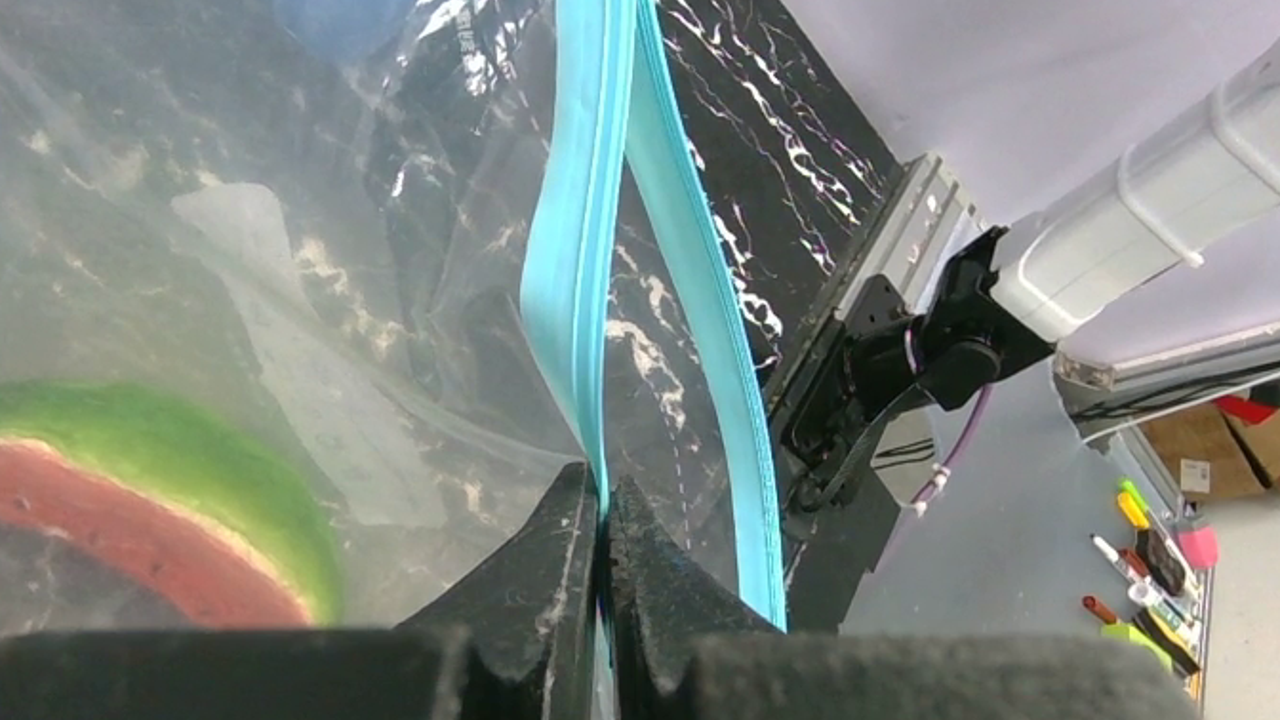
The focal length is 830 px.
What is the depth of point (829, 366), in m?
0.58
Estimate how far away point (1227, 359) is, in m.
0.73
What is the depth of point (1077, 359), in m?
0.83
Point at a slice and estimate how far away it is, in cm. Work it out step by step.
Position in the image: (101, 465)
Opposite edges: (96, 555), (166, 395)
Apparent size = √((166 - 96)² + (555 - 395)²) = 175 px
True size ≈ 6.6 cm
Distance from the camera = focal length × true size / apparent size = 830 × 6.6 / 175 = 31.3 cm
